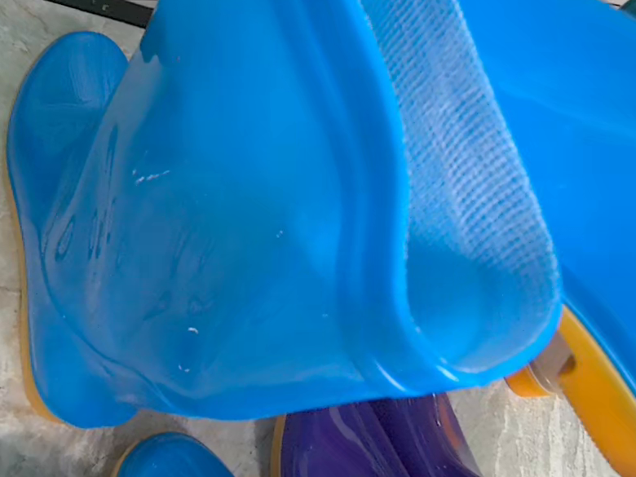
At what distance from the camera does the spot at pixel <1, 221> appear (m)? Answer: Around 0.31 m.
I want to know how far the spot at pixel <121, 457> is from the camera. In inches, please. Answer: Around 12 in.
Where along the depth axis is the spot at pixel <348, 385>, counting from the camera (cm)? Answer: Around 12 cm.
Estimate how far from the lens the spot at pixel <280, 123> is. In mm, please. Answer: Around 131 mm.
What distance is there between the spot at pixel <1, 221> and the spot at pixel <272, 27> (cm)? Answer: Around 26 cm.
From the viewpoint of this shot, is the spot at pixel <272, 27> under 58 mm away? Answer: No.
